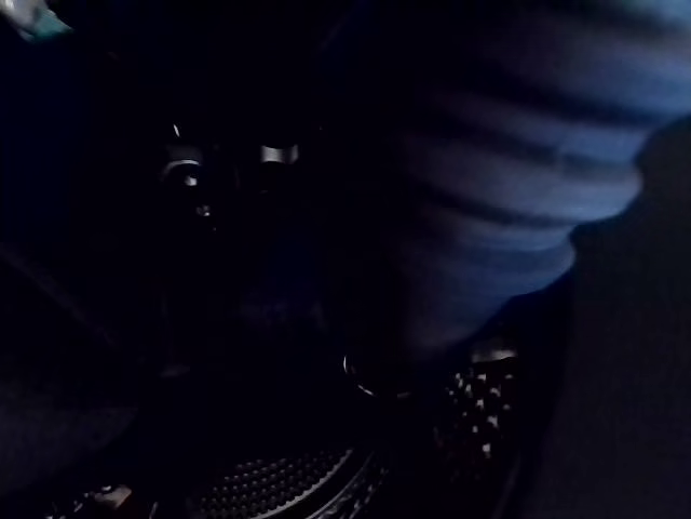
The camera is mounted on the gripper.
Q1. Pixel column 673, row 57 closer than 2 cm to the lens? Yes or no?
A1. no

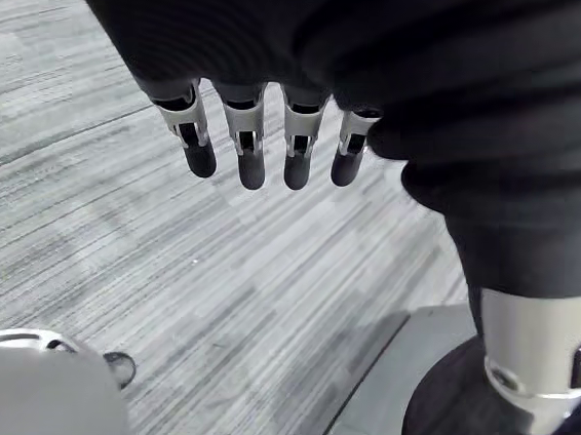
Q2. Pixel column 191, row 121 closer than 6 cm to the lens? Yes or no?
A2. no

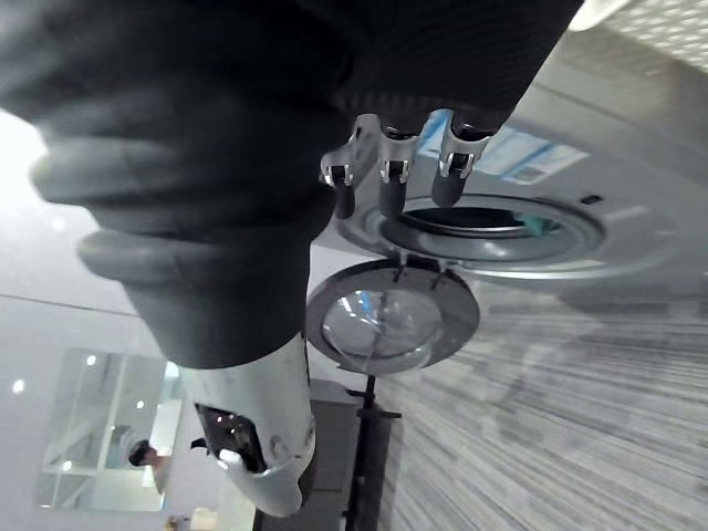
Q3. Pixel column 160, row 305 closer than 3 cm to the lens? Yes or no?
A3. no

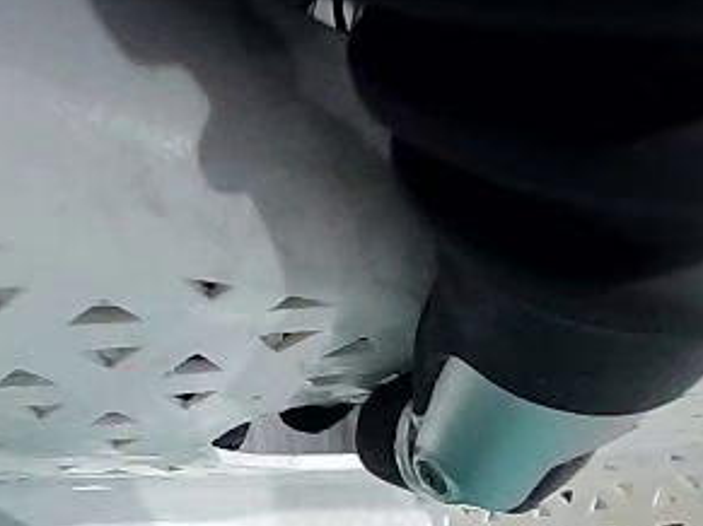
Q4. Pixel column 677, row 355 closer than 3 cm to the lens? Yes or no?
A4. no

